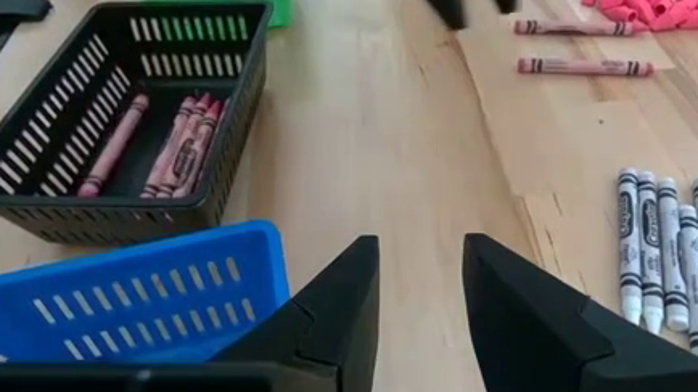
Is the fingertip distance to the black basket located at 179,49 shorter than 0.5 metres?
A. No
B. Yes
B. Yes
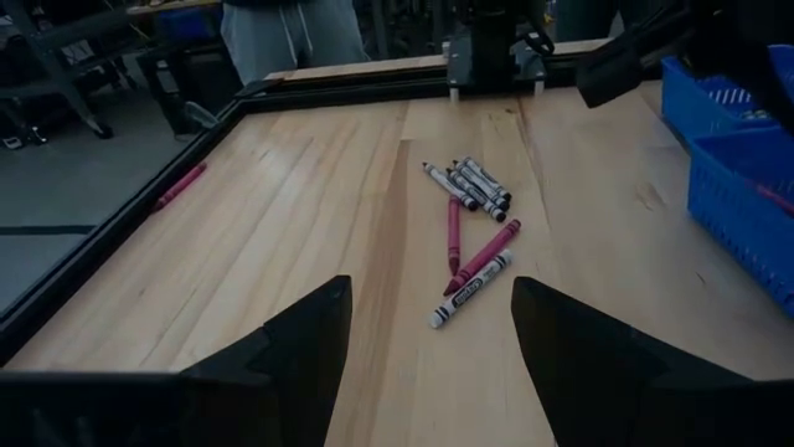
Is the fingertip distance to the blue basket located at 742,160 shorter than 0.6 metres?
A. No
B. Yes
B. Yes
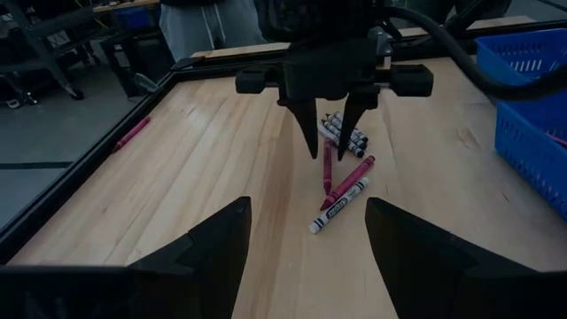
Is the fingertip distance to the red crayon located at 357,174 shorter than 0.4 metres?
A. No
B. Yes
B. Yes
